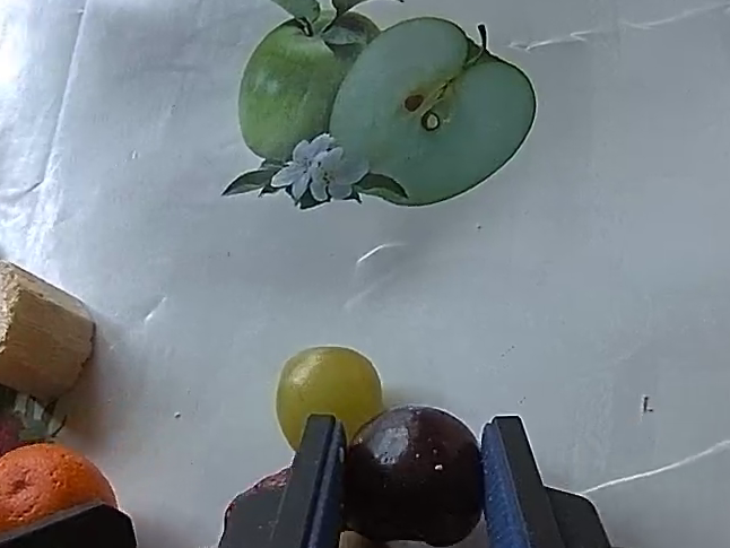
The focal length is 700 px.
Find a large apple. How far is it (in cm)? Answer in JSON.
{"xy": [431, 109], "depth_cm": 19.0}
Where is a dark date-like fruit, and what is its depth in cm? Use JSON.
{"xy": [411, 460], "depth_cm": 11.7}
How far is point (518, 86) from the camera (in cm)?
18.5
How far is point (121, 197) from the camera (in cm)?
21.1
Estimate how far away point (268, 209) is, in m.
0.193
